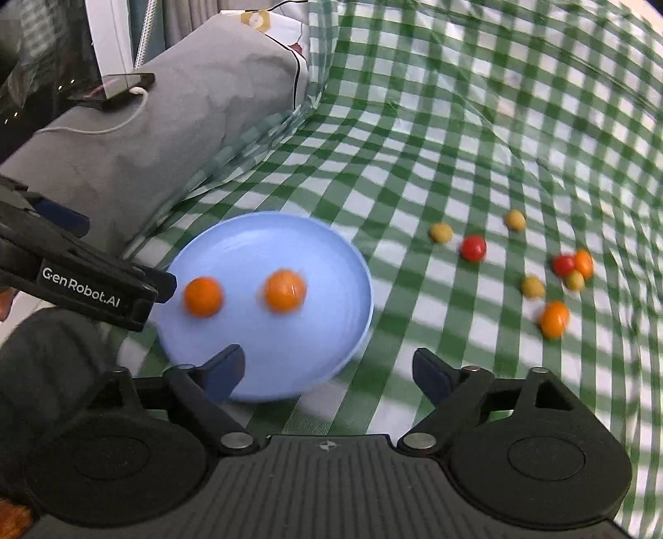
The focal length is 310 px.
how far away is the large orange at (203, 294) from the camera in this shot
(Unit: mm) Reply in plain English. Seen from the camera, the large orange at (203, 294) lies at a depth of 259 mm.
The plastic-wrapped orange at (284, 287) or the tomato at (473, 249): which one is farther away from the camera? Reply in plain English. Between the plastic-wrapped orange at (284, 287) and the tomato at (473, 249), the one lying at greater depth is the tomato.
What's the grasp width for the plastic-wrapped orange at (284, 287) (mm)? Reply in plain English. The physical width of the plastic-wrapped orange at (284, 287) comes out to 36 mm.
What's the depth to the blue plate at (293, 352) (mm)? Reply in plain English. In camera coordinates, the blue plate at (293, 352) has a depth of 256 mm.
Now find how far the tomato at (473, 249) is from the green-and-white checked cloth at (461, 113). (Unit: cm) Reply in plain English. The direct distance between the green-and-white checked cloth at (461, 113) and the tomato at (473, 249) works out to 30.1 cm.
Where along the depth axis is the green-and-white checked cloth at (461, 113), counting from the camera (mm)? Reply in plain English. Seen from the camera, the green-and-white checked cloth at (461, 113) lies at a depth of 460 mm.
